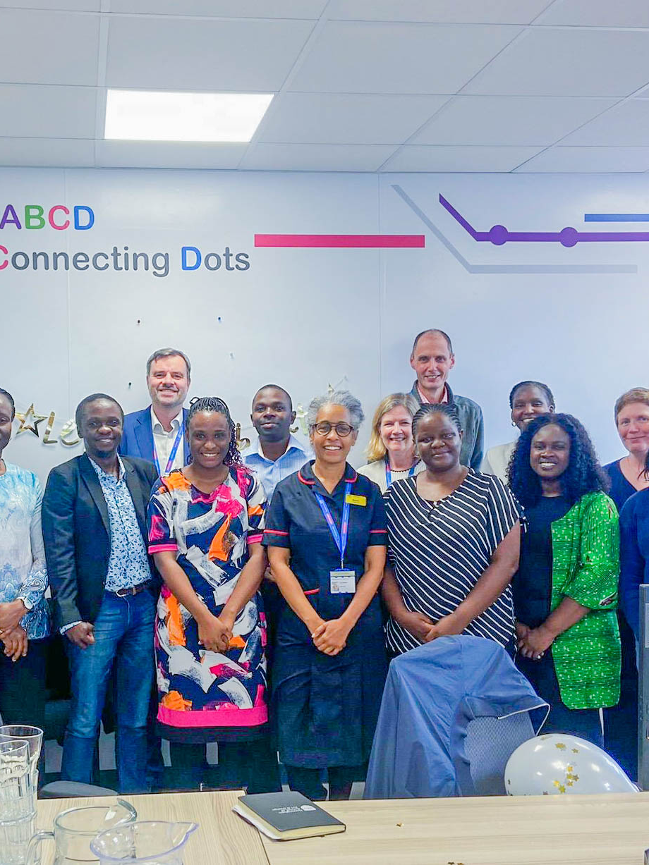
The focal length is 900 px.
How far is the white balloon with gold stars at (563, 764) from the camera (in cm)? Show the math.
Opposite edges: (504, 786), (635, 784)
Physical size ≈ 30.5 cm
Size in pixels = √((635 - 504)² + (786 - 784)²) = 131 px
Distance = focal length · physical size / size in pixels = 900 · 30.5 / 131 = 209.5 cm
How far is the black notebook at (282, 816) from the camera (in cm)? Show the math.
Opposite edges: (233, 808), (345, 830)
Physical size ≈ 23.2 cm
Size in pixels = √((345 - 233)² + (830 - 808)²) = 114 px
Distance = focal length · physical size / size in pixels = 900 · 23.2 / 114 = 183.2 cm
